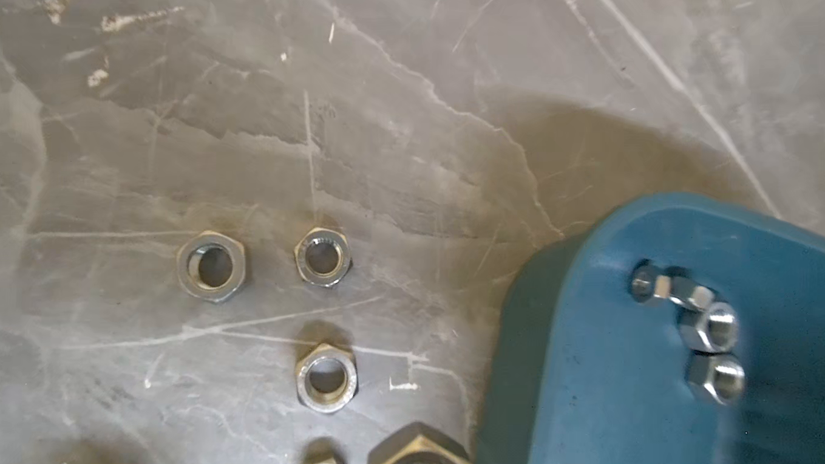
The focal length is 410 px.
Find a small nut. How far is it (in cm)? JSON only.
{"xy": [708, 330], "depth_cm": 20.4}
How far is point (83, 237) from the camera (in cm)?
15.1
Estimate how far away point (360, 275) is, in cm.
17.6
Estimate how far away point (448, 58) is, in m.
0.187
